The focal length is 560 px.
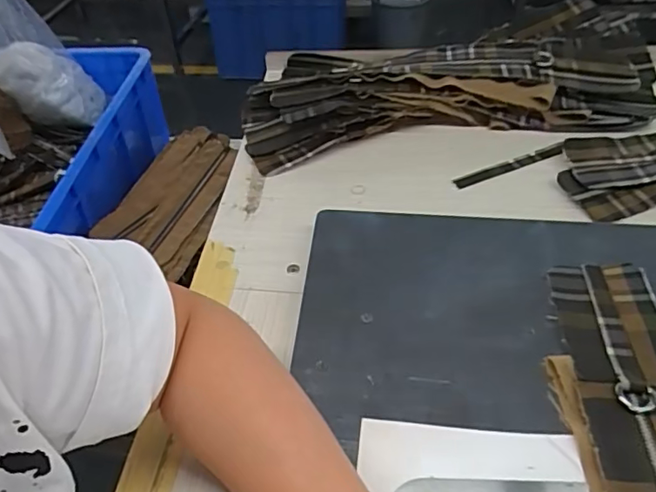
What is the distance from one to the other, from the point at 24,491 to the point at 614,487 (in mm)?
334

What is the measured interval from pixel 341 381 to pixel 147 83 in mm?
689

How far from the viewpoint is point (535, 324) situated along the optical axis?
1.431 ft

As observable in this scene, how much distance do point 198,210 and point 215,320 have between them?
0.446 m

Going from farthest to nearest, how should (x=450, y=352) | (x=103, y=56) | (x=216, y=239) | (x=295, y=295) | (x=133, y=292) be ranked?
(x=103, y=56)
(x=216, y=239)
(x=295, y=295)
(x=450, y=352)
(x=133, y=292)

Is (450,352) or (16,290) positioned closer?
(16,290)

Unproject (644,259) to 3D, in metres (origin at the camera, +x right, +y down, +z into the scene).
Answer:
(0.258, 0.010, 0.479)

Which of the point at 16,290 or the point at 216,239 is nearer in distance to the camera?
the point at 16,290

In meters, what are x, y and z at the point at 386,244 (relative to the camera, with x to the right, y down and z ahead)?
(0.051, -0.002, 0.502)

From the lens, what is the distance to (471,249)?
49.6 centimetres

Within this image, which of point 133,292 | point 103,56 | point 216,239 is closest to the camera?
point 133,292

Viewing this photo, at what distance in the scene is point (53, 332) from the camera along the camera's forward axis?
0.271 m

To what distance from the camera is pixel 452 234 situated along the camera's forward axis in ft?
1.670

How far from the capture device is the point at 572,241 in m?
0.498

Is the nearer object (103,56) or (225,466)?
(225,466)

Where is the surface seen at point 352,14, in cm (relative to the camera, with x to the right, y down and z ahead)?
(9.7, -93.5, 222.4)

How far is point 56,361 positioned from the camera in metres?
0.274

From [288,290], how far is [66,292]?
237 mm

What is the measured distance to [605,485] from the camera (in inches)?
13.96

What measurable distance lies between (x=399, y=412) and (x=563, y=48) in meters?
0.511

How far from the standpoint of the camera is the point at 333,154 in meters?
0.620

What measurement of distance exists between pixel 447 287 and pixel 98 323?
0.920ft

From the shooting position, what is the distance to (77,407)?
301 millimetres
